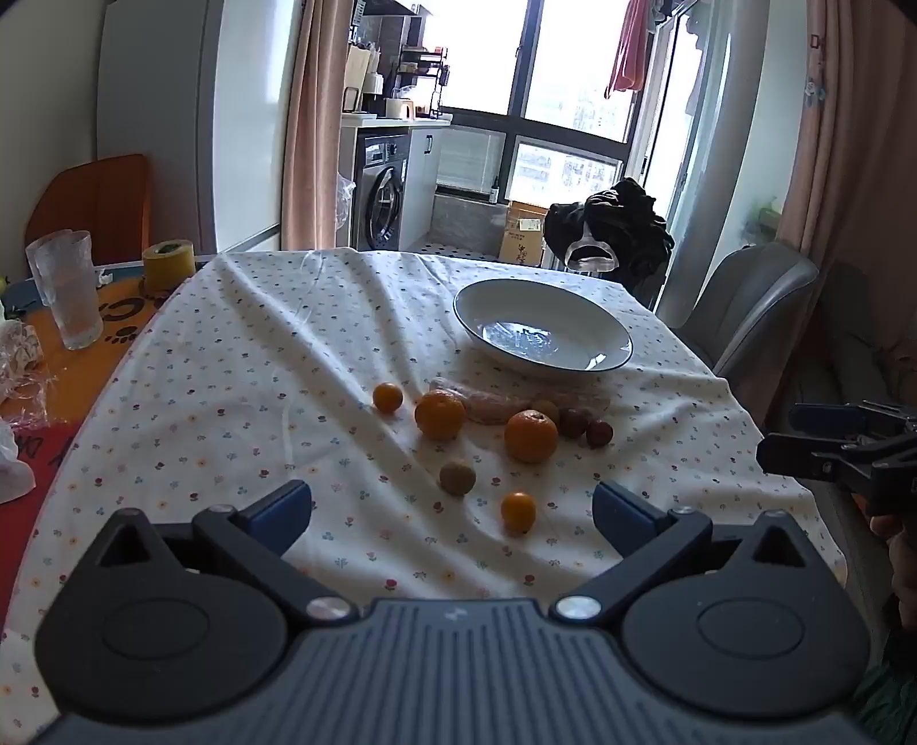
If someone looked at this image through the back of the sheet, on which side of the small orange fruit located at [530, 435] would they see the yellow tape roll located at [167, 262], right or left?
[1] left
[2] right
2
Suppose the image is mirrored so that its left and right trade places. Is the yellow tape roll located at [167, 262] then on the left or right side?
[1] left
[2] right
2
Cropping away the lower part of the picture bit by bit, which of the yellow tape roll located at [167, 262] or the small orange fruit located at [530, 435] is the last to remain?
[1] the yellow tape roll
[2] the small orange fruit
1
